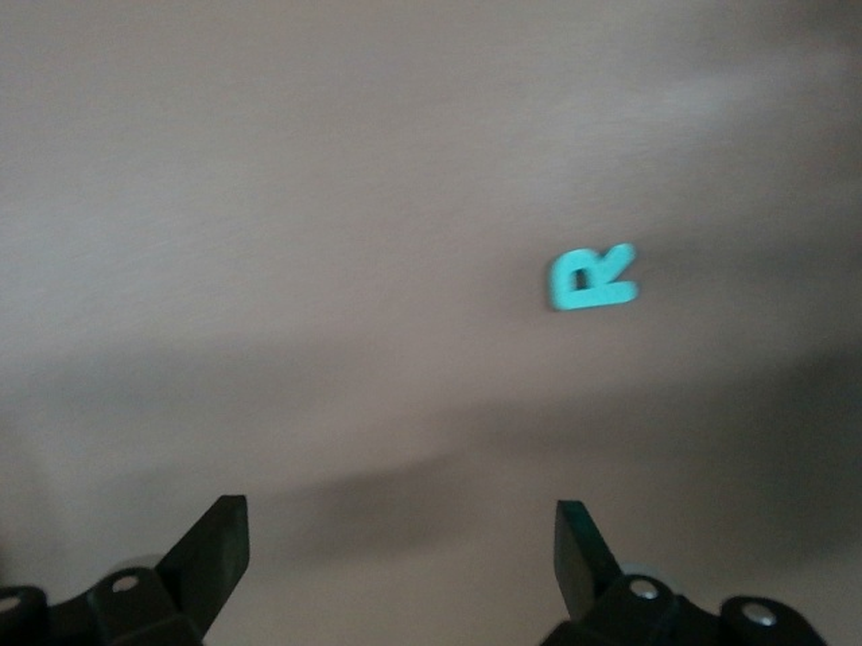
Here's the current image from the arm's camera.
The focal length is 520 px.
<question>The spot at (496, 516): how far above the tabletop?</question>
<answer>roughly 0.0 cm</answer>
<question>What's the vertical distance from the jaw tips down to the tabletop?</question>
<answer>roughly 7.5 cm</answer>
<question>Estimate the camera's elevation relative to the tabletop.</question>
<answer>roughly 23.1 cm</answer>
